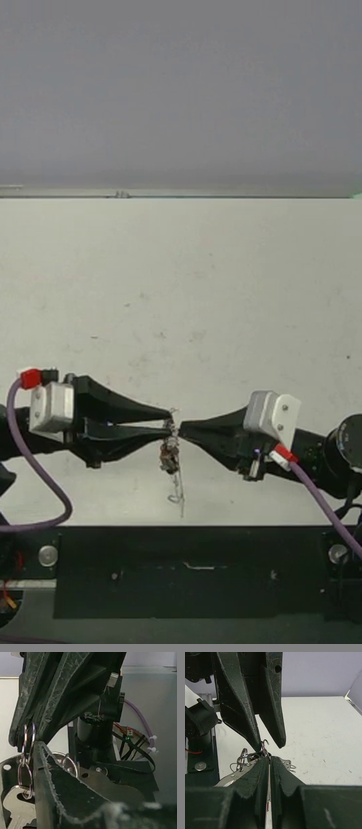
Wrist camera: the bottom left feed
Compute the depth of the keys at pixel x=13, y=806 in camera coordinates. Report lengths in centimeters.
Approximately 16.1 cm.

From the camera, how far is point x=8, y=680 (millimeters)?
Approximately 753 mm.

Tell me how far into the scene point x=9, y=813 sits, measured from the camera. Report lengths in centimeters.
Approximately 16.4 cm.

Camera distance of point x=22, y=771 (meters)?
Approximately 0.154 m.

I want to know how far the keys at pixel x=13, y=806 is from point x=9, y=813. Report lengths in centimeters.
Approximately 0.6 cm.

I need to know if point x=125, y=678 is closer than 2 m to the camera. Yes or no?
Yes.

